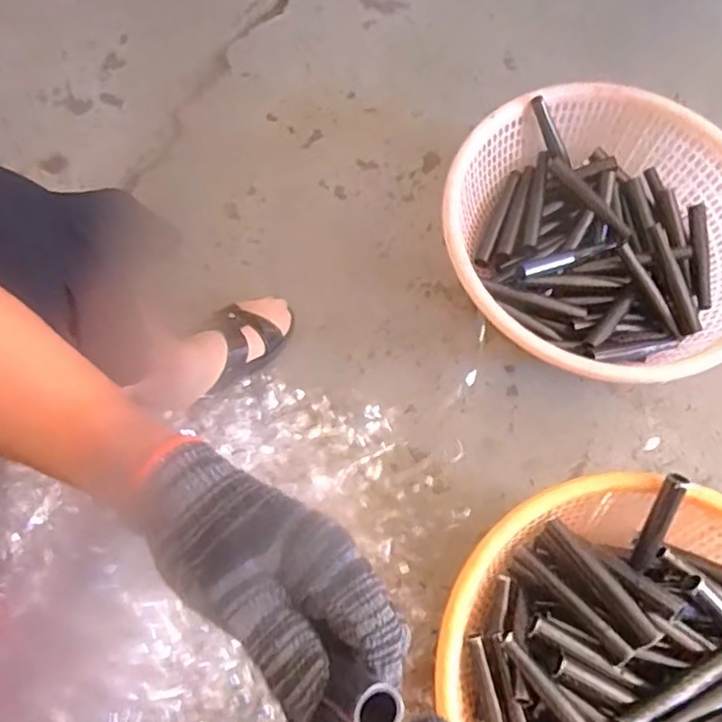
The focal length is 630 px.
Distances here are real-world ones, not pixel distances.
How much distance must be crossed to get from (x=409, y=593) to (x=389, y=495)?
0.115 m

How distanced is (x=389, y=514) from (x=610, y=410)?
1.046ft

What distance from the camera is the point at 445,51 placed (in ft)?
3.290

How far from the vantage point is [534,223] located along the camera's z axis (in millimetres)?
840

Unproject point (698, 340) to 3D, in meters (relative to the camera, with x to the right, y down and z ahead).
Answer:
(0.413, -0.025, 0.758)

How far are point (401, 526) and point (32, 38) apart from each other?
961mm

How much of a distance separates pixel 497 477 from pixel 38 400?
593 mm

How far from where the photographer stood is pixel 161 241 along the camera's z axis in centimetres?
87.0

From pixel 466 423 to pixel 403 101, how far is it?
1.671 feet

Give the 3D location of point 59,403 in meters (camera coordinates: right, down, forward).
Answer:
(-0.130, 0.019, 0.274)

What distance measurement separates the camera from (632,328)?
0.804m

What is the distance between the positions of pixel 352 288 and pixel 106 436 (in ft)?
2.013

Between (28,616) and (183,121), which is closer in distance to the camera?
(28,616)

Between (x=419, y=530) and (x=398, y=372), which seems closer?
(x=419, y=530)

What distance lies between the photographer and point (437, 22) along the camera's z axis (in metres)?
1.036

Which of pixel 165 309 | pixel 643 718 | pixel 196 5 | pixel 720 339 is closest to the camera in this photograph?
pixel 643 718

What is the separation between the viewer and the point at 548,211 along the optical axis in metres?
0.881

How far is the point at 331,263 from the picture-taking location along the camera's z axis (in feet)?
2.883

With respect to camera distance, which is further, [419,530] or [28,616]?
[419,530]

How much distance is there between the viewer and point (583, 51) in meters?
0.984

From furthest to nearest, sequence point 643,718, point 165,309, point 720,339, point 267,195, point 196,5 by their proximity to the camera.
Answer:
point 196,5
point 267,195
point 165,309
point 720,339
point 643,718

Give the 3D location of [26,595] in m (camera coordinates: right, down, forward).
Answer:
(-0.330, 0.232, 0.616)

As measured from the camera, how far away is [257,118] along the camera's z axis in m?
0.970
